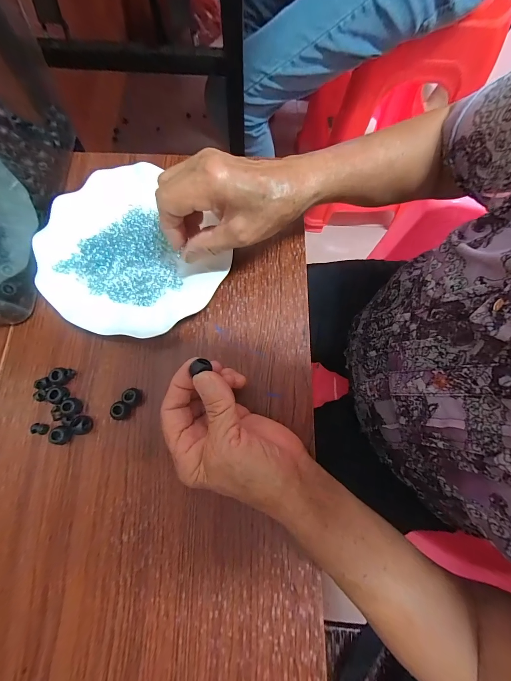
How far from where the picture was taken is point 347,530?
0.627 feet

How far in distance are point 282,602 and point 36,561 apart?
188 millimetres

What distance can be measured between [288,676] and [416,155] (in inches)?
16.91

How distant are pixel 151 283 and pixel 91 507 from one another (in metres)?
0.200

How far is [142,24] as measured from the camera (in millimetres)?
1387

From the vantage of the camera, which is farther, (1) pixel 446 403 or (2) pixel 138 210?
(2) pixel 138 210

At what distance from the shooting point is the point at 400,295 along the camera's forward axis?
1.015 feet

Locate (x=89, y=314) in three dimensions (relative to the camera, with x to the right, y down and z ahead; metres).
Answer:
(-0.152, -0.024, 0.254)

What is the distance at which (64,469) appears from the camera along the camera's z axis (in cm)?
23.4

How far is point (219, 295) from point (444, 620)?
1.002 feet

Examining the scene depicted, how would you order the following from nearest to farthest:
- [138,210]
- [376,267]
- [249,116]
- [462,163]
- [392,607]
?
[392,607] < [462,163] < [138,210] < [376,267] < [249,116]

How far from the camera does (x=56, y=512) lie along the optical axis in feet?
0.727

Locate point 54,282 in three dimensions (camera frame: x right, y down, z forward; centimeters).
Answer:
(-18.9, -5.5, 26.1)

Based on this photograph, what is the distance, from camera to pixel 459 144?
23.8 centimetres

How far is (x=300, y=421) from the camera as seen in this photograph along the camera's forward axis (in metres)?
0.243

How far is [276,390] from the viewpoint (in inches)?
10.14

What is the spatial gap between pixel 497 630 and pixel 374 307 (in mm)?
287

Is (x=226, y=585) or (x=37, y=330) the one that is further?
(x=37, y=330)

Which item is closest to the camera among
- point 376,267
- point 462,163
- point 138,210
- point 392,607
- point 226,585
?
point 392,607

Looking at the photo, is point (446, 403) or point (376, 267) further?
point (376, 267)

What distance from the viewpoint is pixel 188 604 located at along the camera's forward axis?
208 millimetres

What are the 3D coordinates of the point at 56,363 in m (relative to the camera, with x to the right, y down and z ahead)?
(-0.184, 0.021, 0.258)

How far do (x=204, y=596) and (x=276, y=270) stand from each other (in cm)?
28.5
